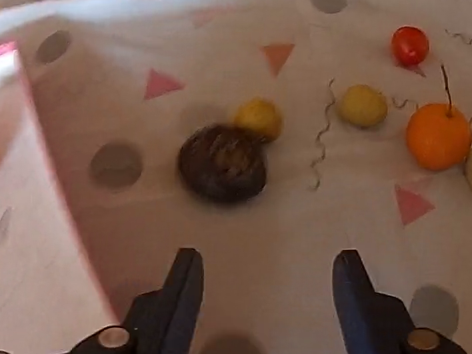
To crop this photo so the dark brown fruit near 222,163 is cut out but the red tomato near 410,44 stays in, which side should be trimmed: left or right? left
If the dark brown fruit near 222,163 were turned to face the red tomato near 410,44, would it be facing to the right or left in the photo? right
